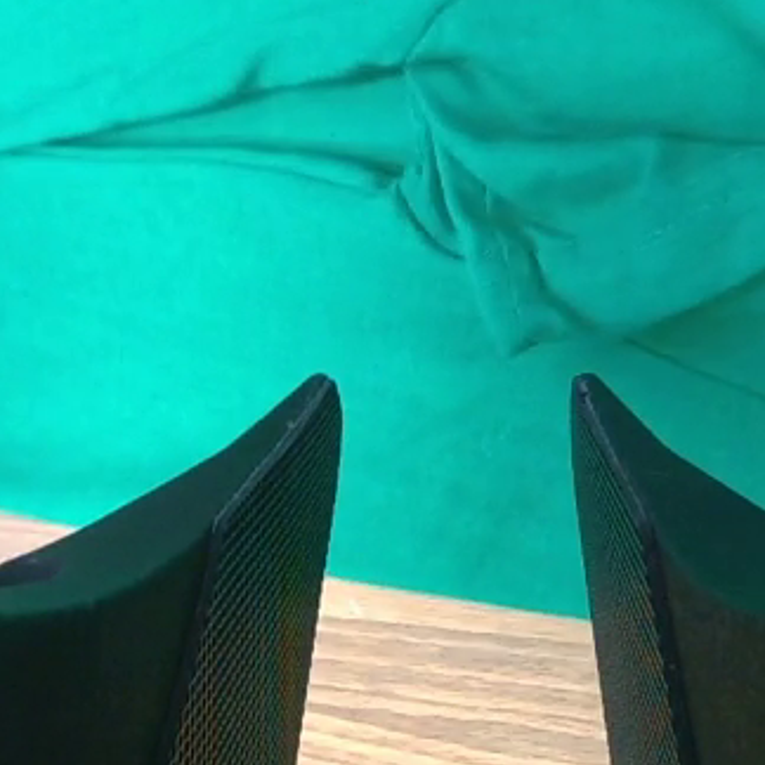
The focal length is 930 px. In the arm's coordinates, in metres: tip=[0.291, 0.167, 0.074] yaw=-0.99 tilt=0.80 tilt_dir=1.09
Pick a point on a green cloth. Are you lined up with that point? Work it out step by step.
Green cloth: at (756, 62)
Where the gripper would land if it went straight down: (582, 316)
Error right in the picture: about 0.035 m
Error up in the picture: about 0.053 m
Picture right, in the arm's axes = (cos(yaw), sin(yaw)) = (cos(-0.99), sin(-0.99)) = (0.549, -0.836)
Picture up, in the arm's axes = (-sin(yaw), cos(yaw)) = (0.836, 0.549)
Move = error right * picture right + error up * picture up = 0.035 * (0.549, -0.836) + 0.053 * (0.836, 0.549) = (0.064, 0.000) m
New position = tip + move = (0.291, 0.167) + (0.064, 0.000) = (0.355, 0.167) m
Length of the move = sqrt(0.064^2 + 0.000^2) = 0.064 m
Lined up (within 0.02 m)? 0.064 >= 0.02, so no
